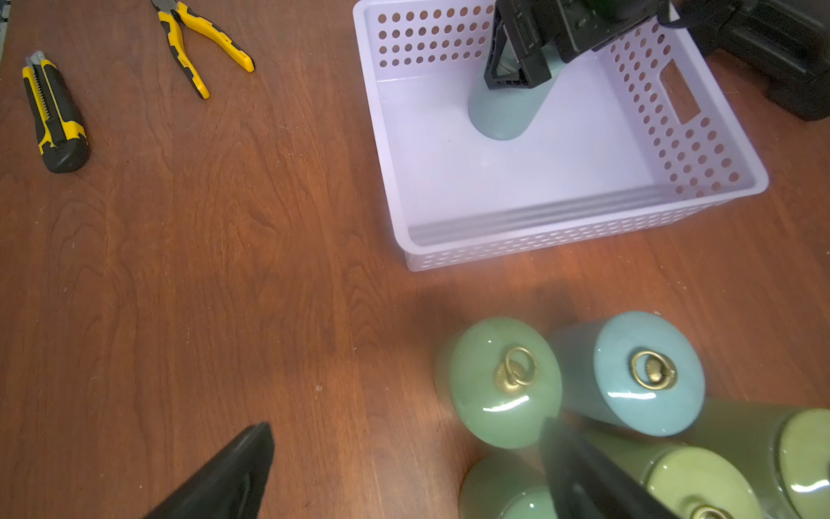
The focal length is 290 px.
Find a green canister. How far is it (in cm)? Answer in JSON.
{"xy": [497, 368], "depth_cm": 19.0}
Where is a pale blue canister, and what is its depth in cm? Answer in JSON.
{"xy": [629, 363], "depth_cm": 19.9}
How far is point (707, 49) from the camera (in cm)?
39.9
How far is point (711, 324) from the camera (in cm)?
30.7
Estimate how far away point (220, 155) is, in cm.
32.2
